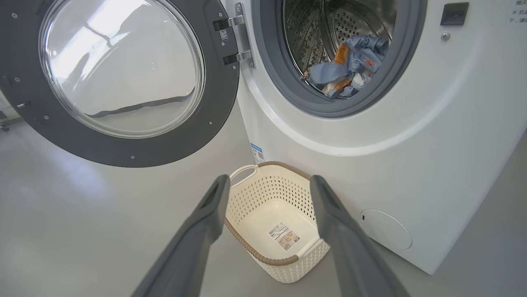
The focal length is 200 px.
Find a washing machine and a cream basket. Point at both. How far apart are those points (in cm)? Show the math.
Washing machine: at (129, 71), depth: about 38.3 cm
Cream basket: at (269, 217), depth: about 57.6 cm
Difference across the image: about 44.9 cm
Depth difference = 57.6 - 38.3 = 19.3 cm
Total distance = sqrt(difference across the image^2 + depth difference^2) = sqrt(44.9^2 + 19.3^2) = 48.9 cm
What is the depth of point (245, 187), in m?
0.570
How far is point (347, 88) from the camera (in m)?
0.421
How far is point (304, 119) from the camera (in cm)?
45.1
